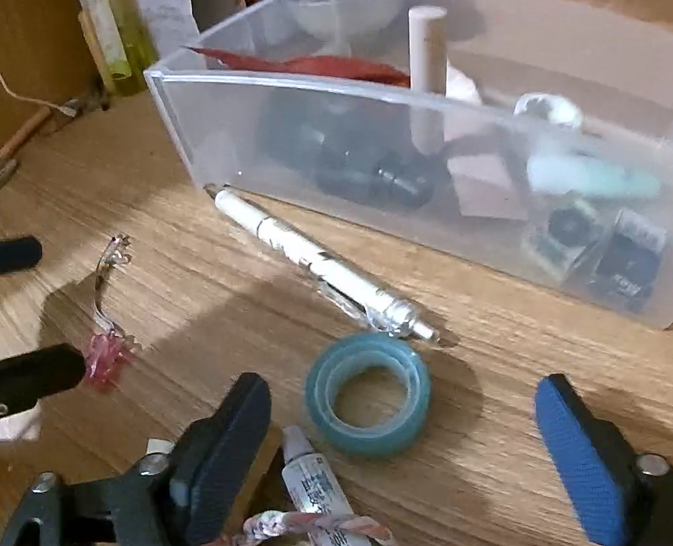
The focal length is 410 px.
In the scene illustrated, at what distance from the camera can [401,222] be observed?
0.17 m

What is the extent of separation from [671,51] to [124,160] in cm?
37.2

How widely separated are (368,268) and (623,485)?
0.434ft

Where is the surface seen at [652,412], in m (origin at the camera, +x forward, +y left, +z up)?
(0.112, -0.112, -0.052)

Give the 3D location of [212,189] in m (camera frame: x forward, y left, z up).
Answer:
(0.228, 0.072, 0.047)

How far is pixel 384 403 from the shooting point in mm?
138

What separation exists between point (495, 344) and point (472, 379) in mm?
17

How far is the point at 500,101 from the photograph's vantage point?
23.9 cm

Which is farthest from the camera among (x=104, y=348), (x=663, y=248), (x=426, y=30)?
(x=104, y=348)

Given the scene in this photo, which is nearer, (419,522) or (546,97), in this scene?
(419,522)

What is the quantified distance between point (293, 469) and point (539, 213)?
0.11 meters

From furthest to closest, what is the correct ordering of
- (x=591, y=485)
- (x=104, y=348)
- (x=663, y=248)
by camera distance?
1. (x=104, y=348)
2. (x=663, y=248)
3. (x=591, y=485)

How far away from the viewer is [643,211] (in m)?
0.10

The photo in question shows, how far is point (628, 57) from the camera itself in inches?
6.87

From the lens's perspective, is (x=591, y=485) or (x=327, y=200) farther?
(x=327, y=200)

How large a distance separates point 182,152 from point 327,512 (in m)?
0.19

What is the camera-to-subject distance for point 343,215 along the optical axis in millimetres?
192

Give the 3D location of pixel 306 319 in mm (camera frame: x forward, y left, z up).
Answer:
(165, 12, -18)

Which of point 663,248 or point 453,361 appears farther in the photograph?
point 453,361

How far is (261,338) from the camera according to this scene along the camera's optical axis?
0.537ft

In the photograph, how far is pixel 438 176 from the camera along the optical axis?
138 millimetres

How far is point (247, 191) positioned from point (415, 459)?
0.16 metres

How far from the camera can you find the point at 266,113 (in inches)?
6.15
